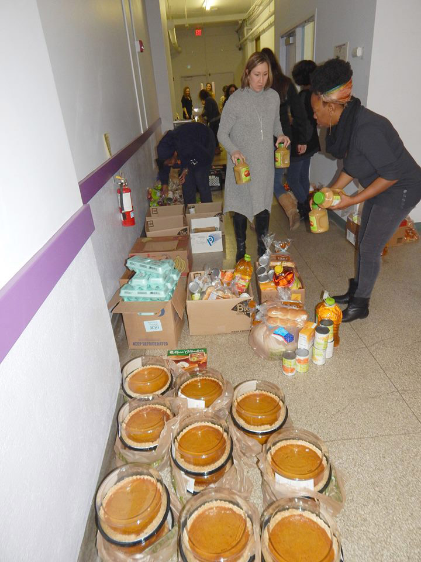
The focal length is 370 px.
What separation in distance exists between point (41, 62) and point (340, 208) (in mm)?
1532

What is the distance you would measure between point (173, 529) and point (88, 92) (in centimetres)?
215

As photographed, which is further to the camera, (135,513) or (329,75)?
(329,75)

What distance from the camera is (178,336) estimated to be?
91.7 inches

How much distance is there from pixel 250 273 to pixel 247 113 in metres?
1.11

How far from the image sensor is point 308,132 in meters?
3.54

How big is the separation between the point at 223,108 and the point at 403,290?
1.81 m

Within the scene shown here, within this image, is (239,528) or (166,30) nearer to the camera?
(239,528)

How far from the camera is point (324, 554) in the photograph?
1.04 m

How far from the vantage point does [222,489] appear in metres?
1.23

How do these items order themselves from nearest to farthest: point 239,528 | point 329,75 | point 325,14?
point 239,528, point 329,75, point 325,14

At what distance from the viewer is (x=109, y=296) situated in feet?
7.59

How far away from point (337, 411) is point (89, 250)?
1.32m

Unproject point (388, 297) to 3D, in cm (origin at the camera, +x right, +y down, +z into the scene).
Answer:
(124, 11, 260)

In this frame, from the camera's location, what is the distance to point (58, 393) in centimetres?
111

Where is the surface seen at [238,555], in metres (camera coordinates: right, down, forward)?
(0.08, 0.76, 1.03)

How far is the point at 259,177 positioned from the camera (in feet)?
9.00

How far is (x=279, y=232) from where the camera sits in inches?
154

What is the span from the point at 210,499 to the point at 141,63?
4624mm

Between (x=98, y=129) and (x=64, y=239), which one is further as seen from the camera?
(x=98, y=129)

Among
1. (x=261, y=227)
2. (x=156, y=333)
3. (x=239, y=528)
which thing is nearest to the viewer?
(x=239, y=528)

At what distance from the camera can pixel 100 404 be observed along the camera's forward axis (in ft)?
4.93

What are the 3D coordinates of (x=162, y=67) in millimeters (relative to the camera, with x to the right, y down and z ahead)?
(-764, -3377, 5930)
